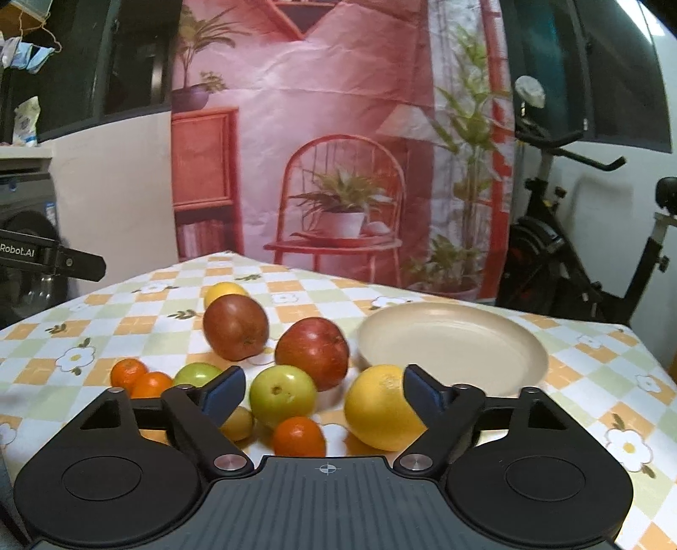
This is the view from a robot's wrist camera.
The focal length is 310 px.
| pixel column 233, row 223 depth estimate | 918 millimetres. |
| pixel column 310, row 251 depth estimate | 1009 millimetres. |
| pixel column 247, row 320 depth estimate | 286 millimetres. |
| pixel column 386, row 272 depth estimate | 1094 millimetres. |
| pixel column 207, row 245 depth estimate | 919 millimetres. |
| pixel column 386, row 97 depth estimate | 874 millimetres. |
